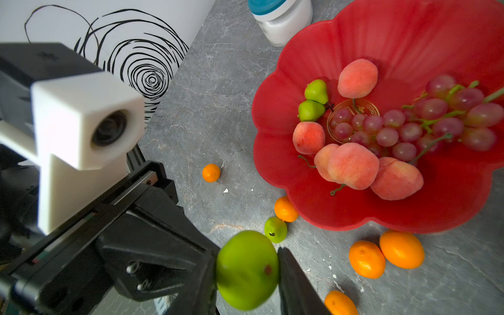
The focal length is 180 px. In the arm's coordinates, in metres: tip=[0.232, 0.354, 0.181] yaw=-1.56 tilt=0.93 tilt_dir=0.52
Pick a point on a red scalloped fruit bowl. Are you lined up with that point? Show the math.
Red scalloped fruit bowl: at (422, 38)
Spot straight below the gripper: (244, 256)
Offset right in the image ≈ 0.139 m
Offset up in the image ≈ 0.188 m
Image right, in the arm's axes = (cos(yaw), sin(yaw)) = (cos(-1.56), sin(-1.56)) = (0.011, -1.000)
Image up, in the arm's axes = (-sin(yaw), cos(yaw)) = (1.000, 0.011)
Move = offset right × image right + offset up × image up = 0.139 × (0.011, -1.000) + 0.188 × (1.000, 0.011) = (0.190, -0.137) m
Goal = tip + move = (0.232, 0.354) + (0.190, -0.137) = (0.422, 0.217) m
Length of the move = √(0.190² + (-0.137)²) = 0.234 m
Lined up (within 0.02 m)? 0.234 ≥ 0.02, so no
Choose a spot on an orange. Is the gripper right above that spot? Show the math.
Orange: at (401, 246)
Spot straight below the gripper: (244, 256)
Offset right in the image ≈ 0.083 m
Offset up in the image ≈ -0.006 m (as if seen from straight overhead; perspective puts the point's pixel above the landing spot)
Image right, in the arm's axes = (cos(yaw), sin(yaw)) = (cos(-1.56), sin(-1.56)) = (0.011, -1.000)
Image up, in the arm's axes = (-sin(yaw), cos(yaw)) = (1.000, 0.011)
Move = offset right × image right + offset up × image up = 0.083 × (0.011, -1.000) + (-0.006) × (1.000, 0.011) = (-0.005, -0.083) m
Goal = tip + move = (0.232, 0.354) + (-0.005, -0.083) = (0.227, 0.271) m
Length of the move = √((-0.005)² + (-0.083)²) = 0.083 m
Lined up (within 0.02 m)? 0.083 ≥ 0.02, so no
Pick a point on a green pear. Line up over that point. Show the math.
Green pear: at (315, 92)
Spot straight below the gripper: (244, 256)
Offset right in the image ≈ 0.028 m
Offset up in the image ≈ 0.169 m
Image right, in the arm's axes = (cos(yaw), sin(yaw)) = (cos(-1.56), sin(-1.56)) = (0.011, -1.000)
Image up, in the arm's axes = (-sin(yaw), cos(yaw)) = (1.000, 0.011)
Move = offset right × image right + offset up × image up = 0.028 × (0.011, -1.000) + 0.169 × (1.000, 0.011) = (0.169, -0.026) m
Goal = tip + move = (0.232, 0.354) + (0.169, -0.026) = (0.401, 0.328) m
Length of the move = √(0.169² + (-0.026)²) = 0.171 m
Already lined up (within 0.02 m)? 0.171 ≥ 0.02, so no
